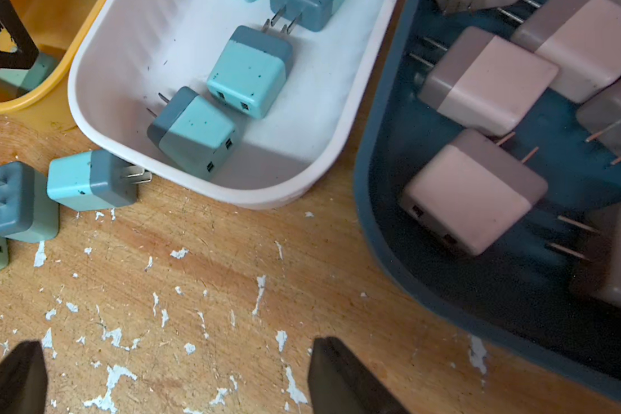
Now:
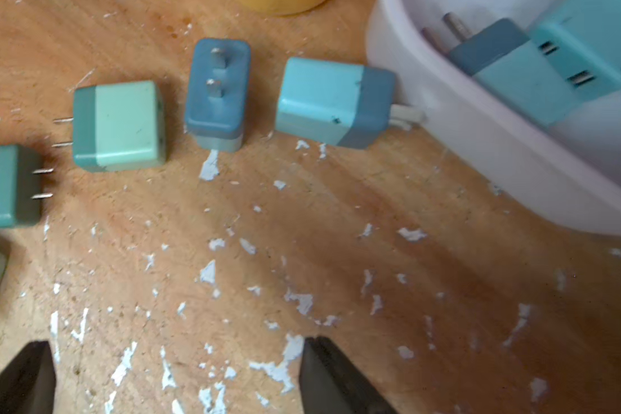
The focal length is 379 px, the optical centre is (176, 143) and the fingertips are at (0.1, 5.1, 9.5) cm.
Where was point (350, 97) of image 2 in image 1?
[85, 174]
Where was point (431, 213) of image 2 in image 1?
[189, 232]
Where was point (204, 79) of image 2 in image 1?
out of view
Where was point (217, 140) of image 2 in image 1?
[27, 233]
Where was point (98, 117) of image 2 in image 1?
out of view
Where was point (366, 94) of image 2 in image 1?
[95, 168]
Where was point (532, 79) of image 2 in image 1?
[202, 120]
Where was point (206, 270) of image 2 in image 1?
[46, 338]
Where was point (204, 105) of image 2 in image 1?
out of view
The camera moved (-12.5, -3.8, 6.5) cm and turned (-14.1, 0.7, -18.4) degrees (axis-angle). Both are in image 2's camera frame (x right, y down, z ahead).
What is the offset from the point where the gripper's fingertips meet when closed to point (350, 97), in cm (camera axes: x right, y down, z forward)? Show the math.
Same point in image 1: (85, 174)
Lens distortion: small
Corrected for the turn = (85, 174) rotated by (14.1, -0.7, 18.4) degrees = (88, 50)
Disparity in x = 88 − 350 = -262 px
Pixels from centre = 88 − 176 = -88 px
Depth = (focal length × move right − pixels from centre × move ahead) ÷ disparity = (379 × (-12.5) − (-88) × 6.5) ÷ (-262) = (-4737.5 − (-572)) ÷ (-262) = -4165.5 ÷ (-262) = 15.9 cm
Right of the camera = (x − centre x) × depth ÷ focal length = (350 − 176) × 15.9 ÷ 379 = 7.3 cm
Down from the camera = (y − centre y) × depth ÷ focal length = (97 − 143) × 15.9 ÷ 379 = -1.9 cm
Offset = (right, down, depth) − fingertips = (7.3, -1.9, 15.9) − (0.1, 5.1, 9.5) = (7.2, -7.0, 6.4) cm
Between the fingers? no
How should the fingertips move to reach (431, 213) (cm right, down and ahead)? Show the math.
Same point in image 1: (189, 232)
Lens distortion: small
Corrected for the turn = (189, 232) rotated by (14.1, -0.7, 18.4) degrees = (171, 138)
Disparity in x = 171 − 431 = -260 px
Pixels from centre = 171 − 176 = -5 px
Depth = (focal length × move right − pixels from centre × move ahead) ÷ disparity = (379 × (-12.5) − (-5) × 6.5) ÷ (-260) = (-4737.5 − (-32.5)) ÷ (-260) = -4705 ÷ (-260) = 18.1 cm
Right of the camera ≈ 12.2 cm
Down from the camera ≈ 3.1 cm
Offset = (right, down, depth) − fingertips = (12.2, 3.1, 18.1) − (0.1, 5.1, 9.5) = (12.1, -2.0, 8.6) cm
Between the fingers? no
